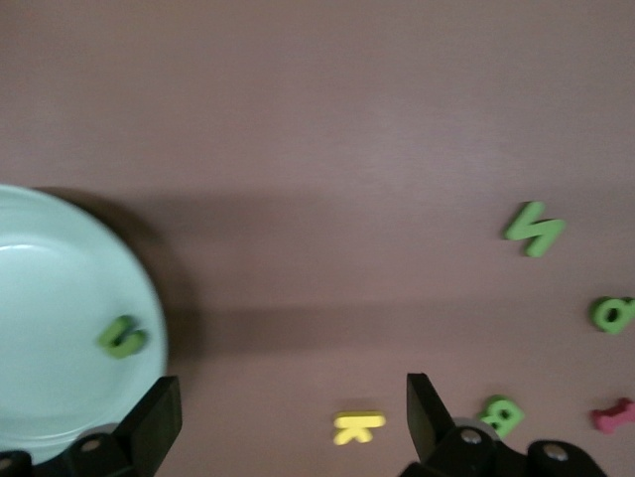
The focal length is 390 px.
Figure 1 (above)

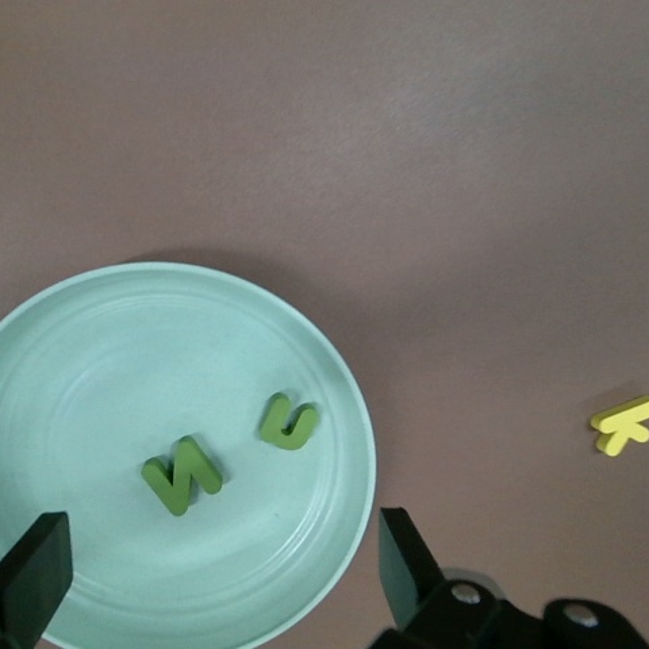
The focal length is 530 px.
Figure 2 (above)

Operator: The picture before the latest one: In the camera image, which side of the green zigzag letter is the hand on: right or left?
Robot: Left
